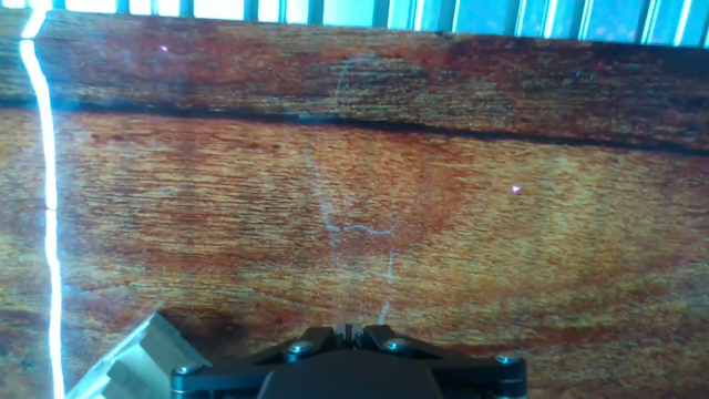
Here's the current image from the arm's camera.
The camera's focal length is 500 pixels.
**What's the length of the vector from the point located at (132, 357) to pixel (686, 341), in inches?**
15.0 inches

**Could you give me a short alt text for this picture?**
A black gripper hovers over a wood-grained surface, with a pale angular object at the lower left and a bright ribbed strip along the top.

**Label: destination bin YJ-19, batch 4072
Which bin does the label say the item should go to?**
The label says it should go to bin YJ-19.

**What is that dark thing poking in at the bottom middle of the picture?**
It is a black mechanical gripper with visible screws.

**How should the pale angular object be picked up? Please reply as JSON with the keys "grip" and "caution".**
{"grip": "close gently on two opposite flat sides", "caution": "start with light force, since its material is unclear"}

